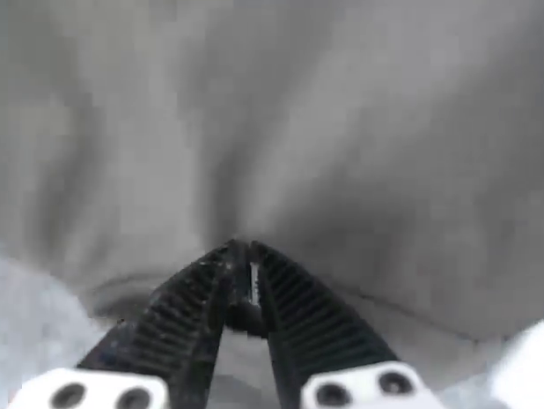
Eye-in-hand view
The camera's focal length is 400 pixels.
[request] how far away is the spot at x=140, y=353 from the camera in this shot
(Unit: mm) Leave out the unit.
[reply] 85
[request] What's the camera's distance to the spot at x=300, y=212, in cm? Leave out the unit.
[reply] 12.5
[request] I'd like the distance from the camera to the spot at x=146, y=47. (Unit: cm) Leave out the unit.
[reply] 10.8
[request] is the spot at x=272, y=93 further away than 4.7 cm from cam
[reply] yes
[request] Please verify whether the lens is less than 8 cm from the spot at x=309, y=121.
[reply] no
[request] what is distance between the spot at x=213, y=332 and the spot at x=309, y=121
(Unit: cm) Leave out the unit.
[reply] 6.3
